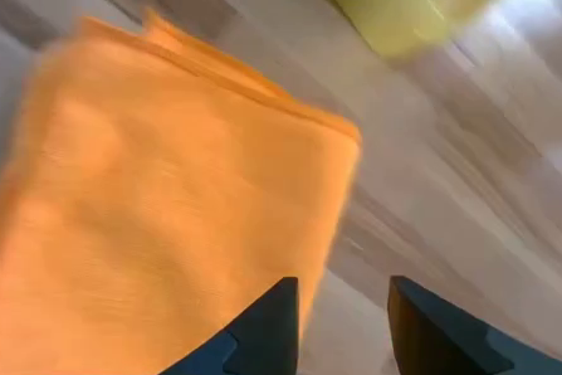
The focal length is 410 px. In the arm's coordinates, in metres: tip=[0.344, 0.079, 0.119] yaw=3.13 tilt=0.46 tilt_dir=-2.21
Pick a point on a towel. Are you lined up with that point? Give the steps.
Towel: pixel (140, 212)
Where the gripper would land: (269, 260)
Gap right in the picture ≈ -0.065 m
Gap up in the picture ≈ 0.025 m
Picture right, in the arm's axes = (cos(yaw), sin(yaw)) = (cos(3.13), sin(3.13)) = (-1.000, 0.012)
Picture up, in the arm's axes = (-sin(yaw), cos(yaw)) = (-0.012, -1.000)
Move = gap right * picture right + gap up * picture up = -0.065 * (-1.000, 0.012) + 0.025 * (-0.012, -1.000) = (0.065, -0.026) m
Goal = tip + move = (0.344, 0.079) + (0.065, -0.026) = (0.409, 0.053) m
Distance to move = sqrt(0.065^2 + (-0.026)^2) = 0.070 m
Lined up (within 0.02 m)? 0.070 >= 0.02, so no
